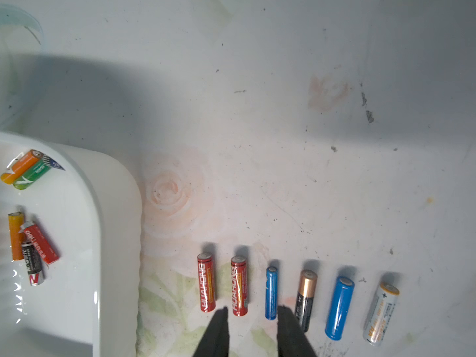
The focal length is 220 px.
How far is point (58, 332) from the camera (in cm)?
23.8
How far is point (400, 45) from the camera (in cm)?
15.5
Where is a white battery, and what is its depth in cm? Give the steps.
Position in the image: (385, 299)
Edges: (370, 343), (390, 284)
Size in pixels = sqrt((390 - 370)^2 + (343 - 284)^2) = 62 px
True size: about 5.0 cm
Distance from the camera = focal length * true size / size in pixels = 220 * 5.0 / 62 = 17.7 cm
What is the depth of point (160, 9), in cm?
17.2
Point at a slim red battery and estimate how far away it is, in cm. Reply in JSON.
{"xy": [32, 232], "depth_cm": 21.0}
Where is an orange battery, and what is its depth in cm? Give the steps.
Position in the image: (14, 218)
Edges: (15, 212), (19, 260)
Size in pixels = sqrt((19 - 15)^2 + (260 - 212)^2) = 48 px
True size: about 4.4 cm
Distance from the camera = focal length * true size / size in pixels = 220 * 4.4 / 48 = 20.2 cm
